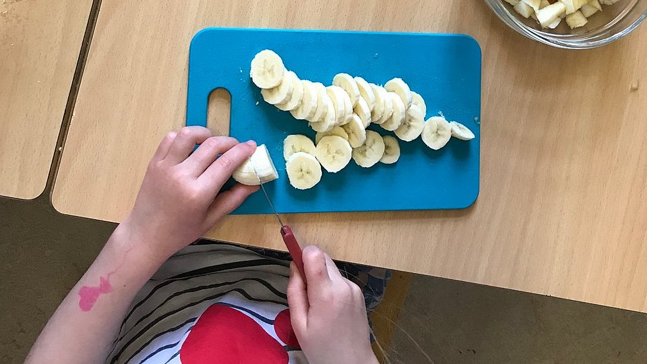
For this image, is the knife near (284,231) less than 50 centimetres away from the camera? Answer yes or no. No
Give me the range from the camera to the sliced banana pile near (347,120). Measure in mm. About 644 millimetres from the camera.
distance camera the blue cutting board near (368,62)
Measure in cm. Depth: 65.9 centimetres.
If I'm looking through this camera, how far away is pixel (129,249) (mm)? That's 638 millimetres.
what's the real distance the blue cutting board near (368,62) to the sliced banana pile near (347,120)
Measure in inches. Just about 2.2 inches.
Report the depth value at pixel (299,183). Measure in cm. I'd say 64.4 centimetres.
